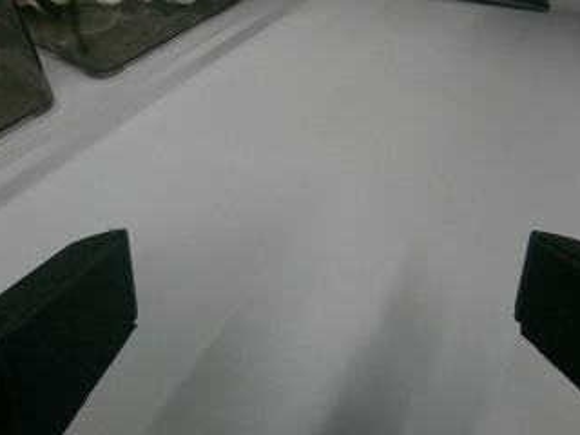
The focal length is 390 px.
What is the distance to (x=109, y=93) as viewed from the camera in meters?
0.19

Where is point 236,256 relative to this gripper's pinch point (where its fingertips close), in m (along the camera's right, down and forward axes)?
(-0.030, 0.008, 0.033)

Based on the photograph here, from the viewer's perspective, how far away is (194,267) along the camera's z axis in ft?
0.46

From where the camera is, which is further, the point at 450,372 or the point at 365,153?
the point at 365,153

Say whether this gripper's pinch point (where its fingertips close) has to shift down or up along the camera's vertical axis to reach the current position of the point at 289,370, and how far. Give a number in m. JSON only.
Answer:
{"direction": "down", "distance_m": 0.042}

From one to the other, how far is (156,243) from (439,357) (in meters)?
0.11

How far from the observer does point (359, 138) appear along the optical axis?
0.637 ft

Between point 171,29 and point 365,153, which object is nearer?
point 365,153

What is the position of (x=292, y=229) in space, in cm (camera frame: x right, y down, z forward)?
(0.1, 0.5, 15.6)

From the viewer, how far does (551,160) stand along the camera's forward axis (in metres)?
0.20

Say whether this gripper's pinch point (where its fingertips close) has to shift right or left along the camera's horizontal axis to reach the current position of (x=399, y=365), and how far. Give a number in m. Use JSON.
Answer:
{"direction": "right", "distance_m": 0.026}

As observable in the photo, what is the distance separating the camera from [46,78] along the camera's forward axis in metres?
0.18

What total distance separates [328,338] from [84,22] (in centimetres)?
17.4

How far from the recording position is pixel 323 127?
0.20 meters

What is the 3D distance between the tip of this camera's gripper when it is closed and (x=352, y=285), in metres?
0.04

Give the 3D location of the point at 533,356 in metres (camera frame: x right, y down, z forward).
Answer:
(0.084, 0.048, 0.135)

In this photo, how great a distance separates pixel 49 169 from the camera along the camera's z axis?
0.16 meters

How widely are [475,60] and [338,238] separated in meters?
0.18

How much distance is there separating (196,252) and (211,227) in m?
0.01

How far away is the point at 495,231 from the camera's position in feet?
0.55

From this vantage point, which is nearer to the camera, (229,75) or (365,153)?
(365,153)

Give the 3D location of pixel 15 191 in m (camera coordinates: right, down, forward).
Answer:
(-0.107, -0.010, 0.152)

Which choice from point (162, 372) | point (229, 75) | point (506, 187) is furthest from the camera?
point (229, 75)

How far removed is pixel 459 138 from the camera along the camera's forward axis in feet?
0.67

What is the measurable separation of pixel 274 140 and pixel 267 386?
0.11m

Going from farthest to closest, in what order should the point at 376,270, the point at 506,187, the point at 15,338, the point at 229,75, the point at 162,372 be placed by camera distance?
the point at 229,75
the point at 506,187
the point at 376,270
the point at 162,372
the point at 15,338
